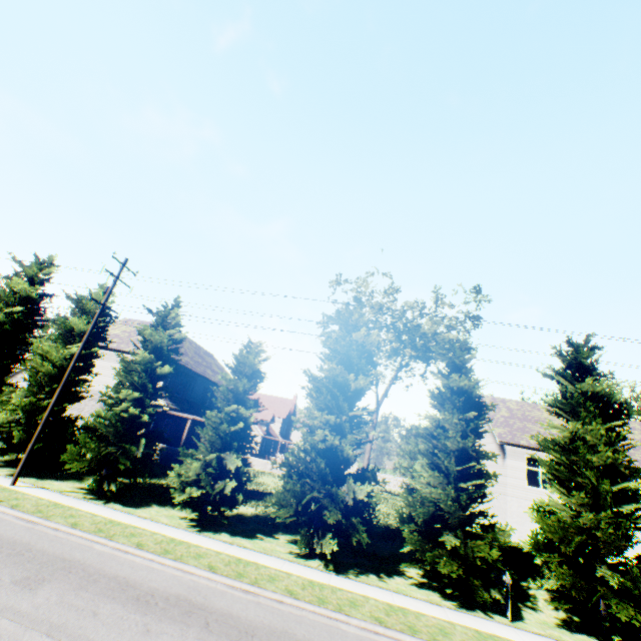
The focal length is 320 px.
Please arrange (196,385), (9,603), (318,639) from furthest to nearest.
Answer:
1. (196,385)
2. (318,639)
3. (9,603)

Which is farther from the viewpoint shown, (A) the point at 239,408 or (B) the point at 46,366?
(B) the point at 46,366

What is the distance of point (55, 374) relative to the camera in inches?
701

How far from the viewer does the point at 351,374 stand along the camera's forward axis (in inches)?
602

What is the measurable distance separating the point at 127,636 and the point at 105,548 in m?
4.90

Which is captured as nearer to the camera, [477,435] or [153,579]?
[153,579]

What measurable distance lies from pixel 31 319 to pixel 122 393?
479 inches

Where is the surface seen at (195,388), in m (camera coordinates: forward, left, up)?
(29.70, 11.56, -6.27)

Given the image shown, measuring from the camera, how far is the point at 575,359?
14836 mm

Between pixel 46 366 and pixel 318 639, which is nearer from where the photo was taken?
pixel 318 639

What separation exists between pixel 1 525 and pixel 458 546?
54.1ft

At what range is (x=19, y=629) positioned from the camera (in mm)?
6043

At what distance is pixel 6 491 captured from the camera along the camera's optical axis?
13188mm

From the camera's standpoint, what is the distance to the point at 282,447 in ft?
204

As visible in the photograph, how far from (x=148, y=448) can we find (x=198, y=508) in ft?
14.4

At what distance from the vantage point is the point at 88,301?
19.5 meters

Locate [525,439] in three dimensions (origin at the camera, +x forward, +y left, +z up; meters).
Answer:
(23.28, -14.88, -8.62)

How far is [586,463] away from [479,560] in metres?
6.01

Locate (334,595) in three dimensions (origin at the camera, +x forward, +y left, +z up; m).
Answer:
(10.23, -0.43, -8.78)

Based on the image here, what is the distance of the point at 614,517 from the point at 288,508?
40.5ft

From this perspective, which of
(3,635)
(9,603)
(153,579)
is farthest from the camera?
(153,579)

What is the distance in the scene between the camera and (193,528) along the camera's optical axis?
14094 mm

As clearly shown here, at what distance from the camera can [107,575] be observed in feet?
28.4
